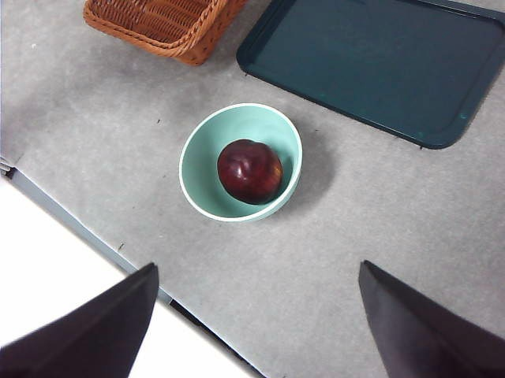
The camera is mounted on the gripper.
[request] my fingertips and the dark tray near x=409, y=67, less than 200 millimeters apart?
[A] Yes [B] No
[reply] B
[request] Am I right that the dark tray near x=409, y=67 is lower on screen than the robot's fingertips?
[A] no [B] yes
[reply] A
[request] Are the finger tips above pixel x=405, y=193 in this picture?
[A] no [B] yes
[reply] A
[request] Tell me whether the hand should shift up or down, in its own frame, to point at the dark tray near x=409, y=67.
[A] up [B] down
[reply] A
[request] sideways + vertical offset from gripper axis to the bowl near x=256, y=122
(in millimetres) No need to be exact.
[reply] 2 millimeters to the left and 3 millimeters up
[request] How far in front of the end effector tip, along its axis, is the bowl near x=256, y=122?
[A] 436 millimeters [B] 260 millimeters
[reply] B
